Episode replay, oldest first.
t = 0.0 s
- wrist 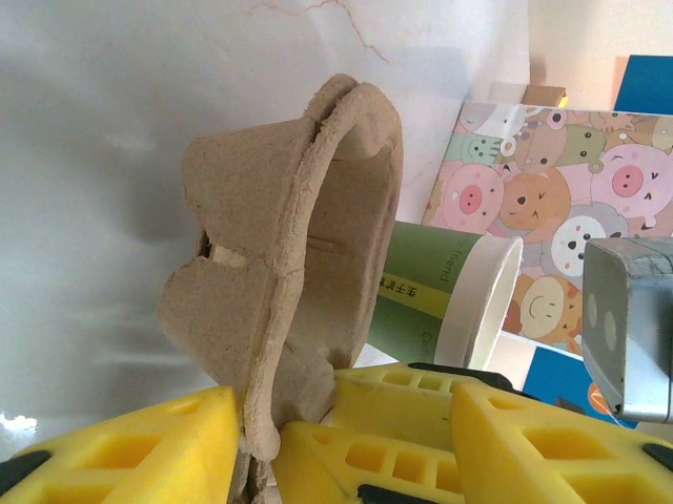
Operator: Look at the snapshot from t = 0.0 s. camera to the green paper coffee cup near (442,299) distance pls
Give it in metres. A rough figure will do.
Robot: 0.18m
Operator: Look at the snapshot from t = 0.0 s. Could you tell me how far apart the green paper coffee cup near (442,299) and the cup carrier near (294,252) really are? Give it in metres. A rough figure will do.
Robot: 0.12m
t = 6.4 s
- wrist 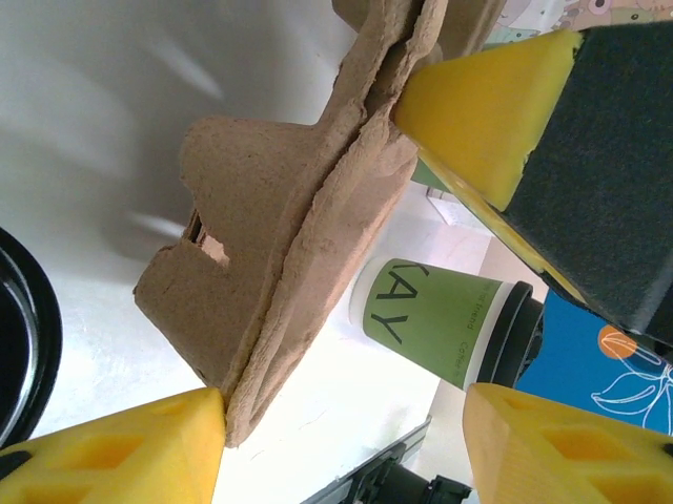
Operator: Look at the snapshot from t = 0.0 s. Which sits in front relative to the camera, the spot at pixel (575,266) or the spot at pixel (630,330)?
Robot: the spot at pixel (630,330)
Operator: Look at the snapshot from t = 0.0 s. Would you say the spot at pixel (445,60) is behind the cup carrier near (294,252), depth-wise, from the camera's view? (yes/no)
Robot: yes
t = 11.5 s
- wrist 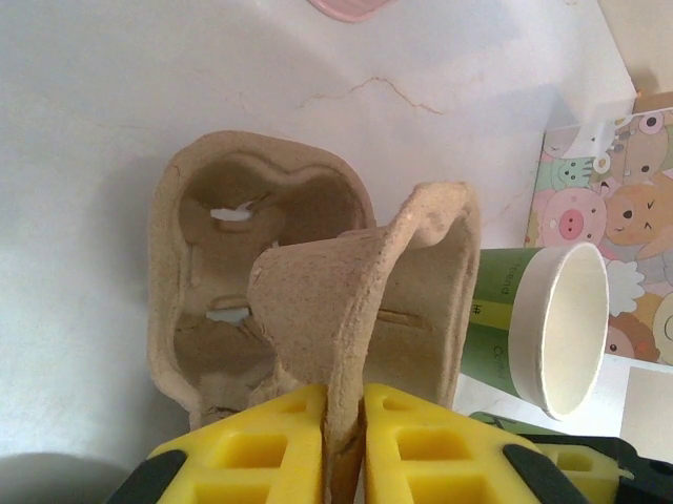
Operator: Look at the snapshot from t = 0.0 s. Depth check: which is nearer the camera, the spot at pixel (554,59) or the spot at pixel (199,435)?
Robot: the spot at pixel (199,435)
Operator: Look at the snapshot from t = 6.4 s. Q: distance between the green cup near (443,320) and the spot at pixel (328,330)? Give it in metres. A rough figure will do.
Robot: 0.08m
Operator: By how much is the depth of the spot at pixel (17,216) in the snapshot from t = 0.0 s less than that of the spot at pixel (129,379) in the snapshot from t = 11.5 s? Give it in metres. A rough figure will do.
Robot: 0.05m
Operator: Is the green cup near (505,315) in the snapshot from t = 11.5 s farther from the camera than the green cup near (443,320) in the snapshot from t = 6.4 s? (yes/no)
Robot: no
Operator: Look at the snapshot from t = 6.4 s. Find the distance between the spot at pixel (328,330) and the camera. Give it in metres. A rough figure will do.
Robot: 0.29m
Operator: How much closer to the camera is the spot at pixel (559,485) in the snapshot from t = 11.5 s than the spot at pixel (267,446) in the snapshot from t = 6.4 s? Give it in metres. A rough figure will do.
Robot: 0.21m
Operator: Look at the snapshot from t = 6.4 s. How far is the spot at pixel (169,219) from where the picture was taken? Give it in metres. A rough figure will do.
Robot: 0.15m
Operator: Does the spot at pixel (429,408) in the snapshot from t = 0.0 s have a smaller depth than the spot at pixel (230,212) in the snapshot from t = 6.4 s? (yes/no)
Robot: no
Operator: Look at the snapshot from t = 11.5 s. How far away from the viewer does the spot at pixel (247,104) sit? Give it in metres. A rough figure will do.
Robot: 0.20m
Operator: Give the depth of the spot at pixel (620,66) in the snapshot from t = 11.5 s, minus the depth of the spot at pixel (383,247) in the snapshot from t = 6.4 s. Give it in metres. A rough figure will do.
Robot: 0.23m
